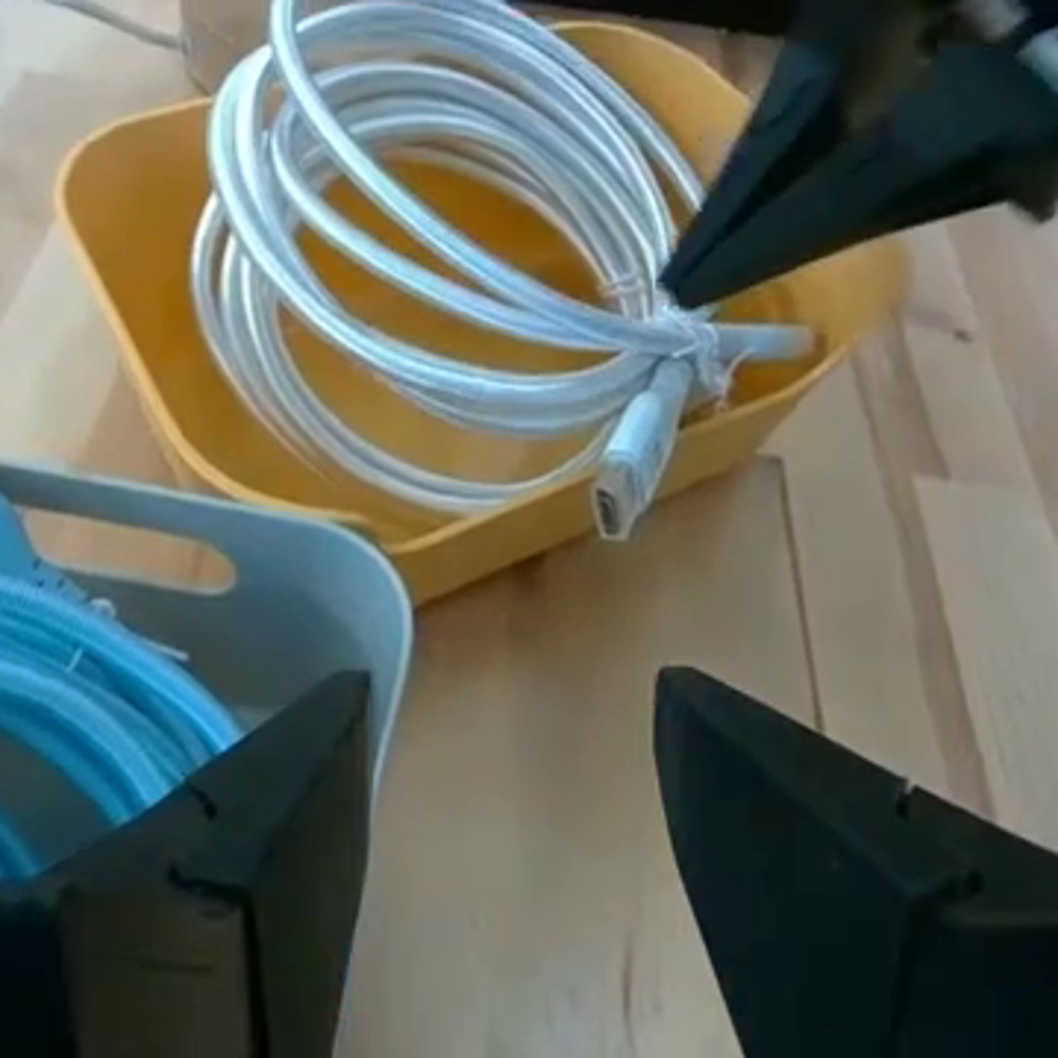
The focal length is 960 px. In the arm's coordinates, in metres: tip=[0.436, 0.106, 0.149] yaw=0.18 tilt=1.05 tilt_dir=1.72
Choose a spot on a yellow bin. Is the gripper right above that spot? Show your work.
Yellow bin: pixel (136, 186)
Going straight down, the gripper lands at: (441, 1011)
Offset right in the image ≈ -0.091 m
Offset up in the image ≈ 0.193 m
Image right, in the arm's axes = (cos(yaw), sin(yaw)) = (cos(0.18), sin(0.18)) = (0.984, 0.179)
Image up, in the arm's axes = (-sin(yaw), cos(yaw)) = (-0.179, 0.984)
Move = offset right · image right + offset up · image up = -0.091 · (0.984, 0.179) + 0.193 · (-0.179, 0.984) = (-0.124, 0.174) m
New position = tip + move = (0.436, 0.106) + (-0.124, 0.174) = (0.312, 0.280) m
Length of the move = √((-0.124)² + 0.174²) = 0.214 m
Lined up (within 0.02 m)? 0.214 ≥ 0.02, so no
